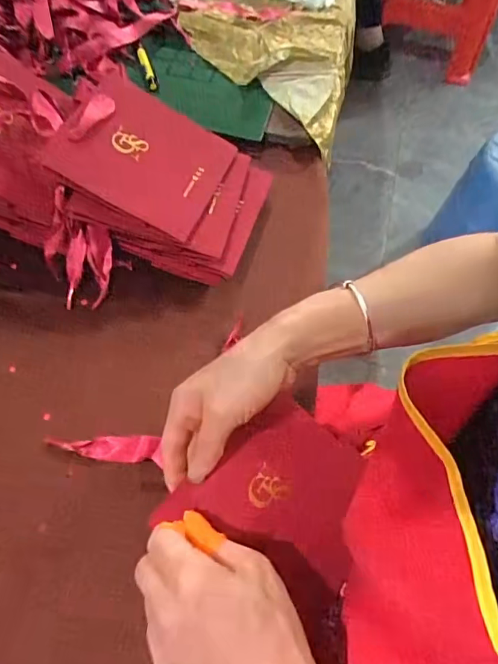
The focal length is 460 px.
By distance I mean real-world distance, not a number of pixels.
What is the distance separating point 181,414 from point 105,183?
0.22 m

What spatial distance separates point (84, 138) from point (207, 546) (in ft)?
1.13

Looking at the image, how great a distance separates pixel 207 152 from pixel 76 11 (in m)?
0.31

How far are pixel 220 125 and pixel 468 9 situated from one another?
1.41 m

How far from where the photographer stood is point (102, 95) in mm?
428

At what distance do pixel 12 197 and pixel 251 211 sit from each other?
216mm

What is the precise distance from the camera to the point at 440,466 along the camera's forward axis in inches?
8.51

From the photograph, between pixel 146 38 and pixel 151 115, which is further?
pixel 146 38

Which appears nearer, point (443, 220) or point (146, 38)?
point (146, 38)

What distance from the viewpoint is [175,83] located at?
58.3 cm

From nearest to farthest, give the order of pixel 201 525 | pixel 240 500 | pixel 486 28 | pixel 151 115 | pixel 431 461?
pixel 431 461 < pixel 201 525 < pixel 240 500 < pixel 151 115 < pixel 486 28

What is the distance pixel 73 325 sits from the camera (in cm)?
40.9

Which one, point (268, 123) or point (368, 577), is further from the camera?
point (268, 123)

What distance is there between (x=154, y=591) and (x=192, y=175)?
1.107ft

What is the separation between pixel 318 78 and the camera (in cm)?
58.7

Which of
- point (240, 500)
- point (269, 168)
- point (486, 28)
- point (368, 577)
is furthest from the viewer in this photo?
point (486, 28)

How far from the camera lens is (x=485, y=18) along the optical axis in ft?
5.12

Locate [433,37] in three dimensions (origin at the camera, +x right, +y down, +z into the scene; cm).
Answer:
(57.6, -92.1, 145.4)

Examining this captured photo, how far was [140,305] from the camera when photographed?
1.408ft

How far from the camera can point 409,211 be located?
125.9 cm

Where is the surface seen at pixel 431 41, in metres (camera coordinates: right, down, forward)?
(0.571, -0.911, 1.455)

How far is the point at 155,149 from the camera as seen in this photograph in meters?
0.43

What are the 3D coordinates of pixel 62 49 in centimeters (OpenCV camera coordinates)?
(-23.1, -35.0, 57.5)
